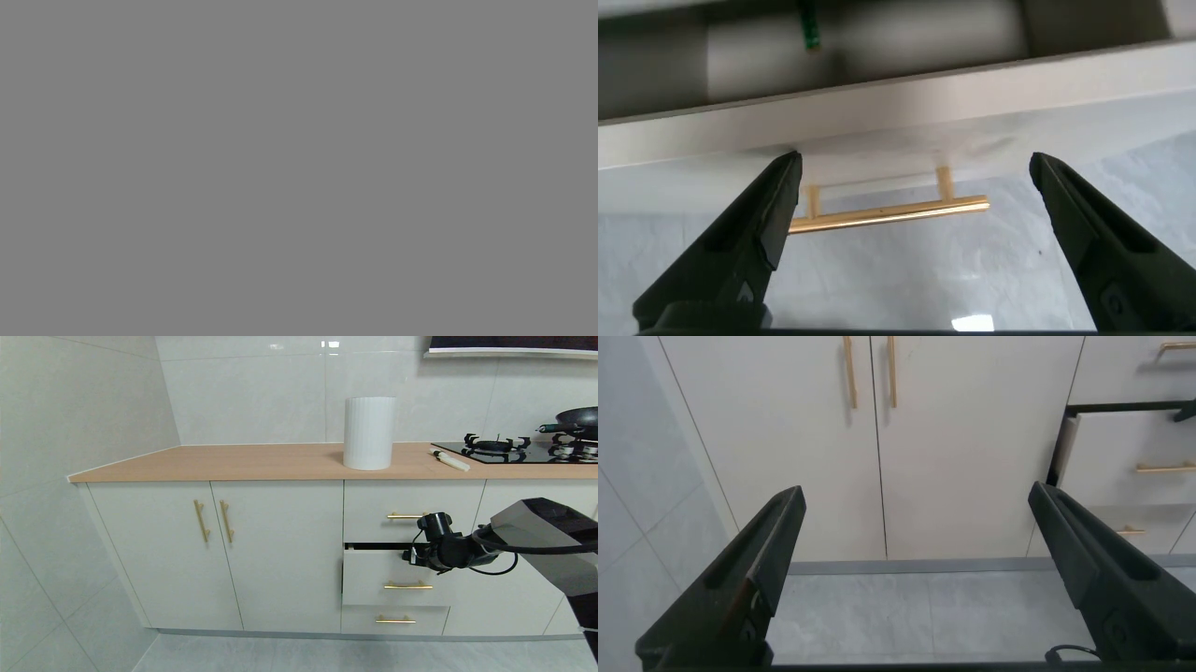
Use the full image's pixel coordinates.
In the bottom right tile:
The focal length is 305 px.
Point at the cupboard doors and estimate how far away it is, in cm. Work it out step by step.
Location: (972, 429)
Endpoints: (879, 447), (1052, 447)
Size in the image = 1052 - 879 = 173 px
True size ~ 39.7 cm
Distance from the camera = focal length * true size / size in the image = 305 * 39.7 / 173 = 70.0 cm
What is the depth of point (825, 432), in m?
0.664
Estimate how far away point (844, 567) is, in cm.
97.8
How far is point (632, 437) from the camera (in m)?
0.543
